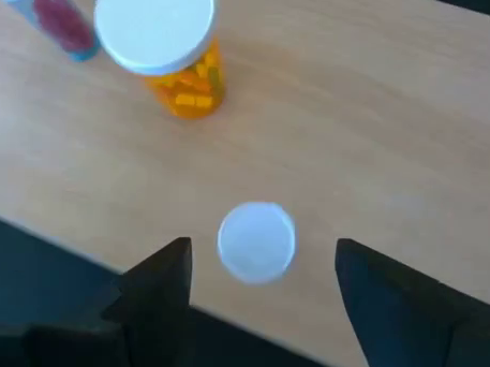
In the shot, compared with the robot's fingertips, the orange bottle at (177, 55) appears higher.
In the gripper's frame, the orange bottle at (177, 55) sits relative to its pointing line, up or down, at 59 millimeters up.
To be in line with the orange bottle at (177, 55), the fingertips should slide 30 millimeters to the left.
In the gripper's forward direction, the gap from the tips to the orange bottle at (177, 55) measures 37 millimeters.
